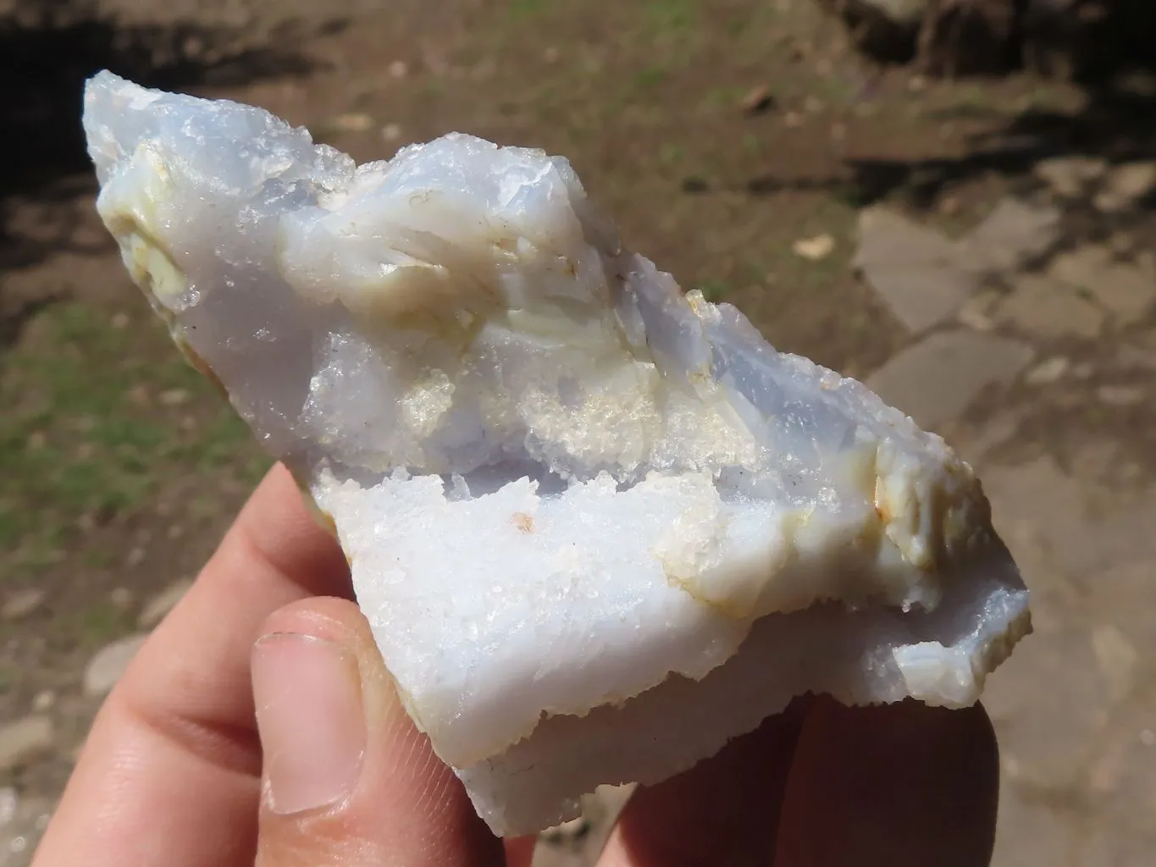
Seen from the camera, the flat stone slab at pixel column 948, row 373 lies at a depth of 2.546 m.
